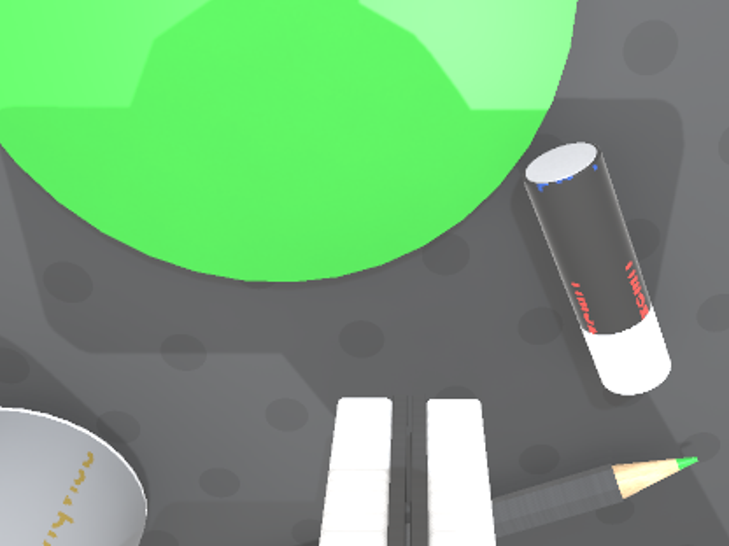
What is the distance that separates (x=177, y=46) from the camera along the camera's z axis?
0.431ft

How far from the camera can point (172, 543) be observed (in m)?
0.196

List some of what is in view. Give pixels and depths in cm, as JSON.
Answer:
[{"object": "battery", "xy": [598, 266], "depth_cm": 13.7}, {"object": "coaster", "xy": [251, 16], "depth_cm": 12.8}, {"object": "pencil", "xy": [505, 517], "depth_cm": 17.7}]

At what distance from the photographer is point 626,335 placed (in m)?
0.144

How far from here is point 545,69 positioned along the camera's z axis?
130 mm

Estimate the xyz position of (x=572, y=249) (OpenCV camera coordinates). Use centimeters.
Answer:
(3.7, -0.4, 13.6)

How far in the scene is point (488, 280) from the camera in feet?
0.510

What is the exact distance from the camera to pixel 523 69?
13.0 centimetres

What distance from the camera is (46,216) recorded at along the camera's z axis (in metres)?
0.152

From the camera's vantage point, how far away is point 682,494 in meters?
0.183
